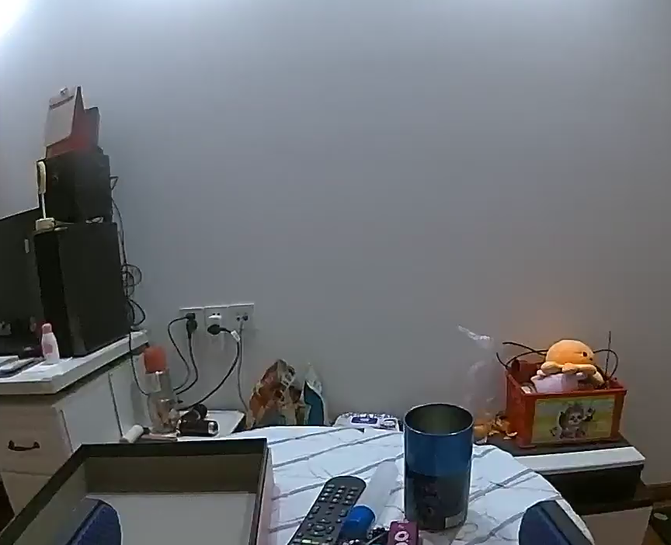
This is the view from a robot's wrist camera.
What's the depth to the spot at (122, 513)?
The camera sees the spot at (122, 513) at a depth of 0.42m.
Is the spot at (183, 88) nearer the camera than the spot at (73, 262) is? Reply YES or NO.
NO
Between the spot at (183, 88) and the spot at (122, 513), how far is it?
The vector from the spot at (122, 513) to the spot at (183, 88) has a length of 1.30m.
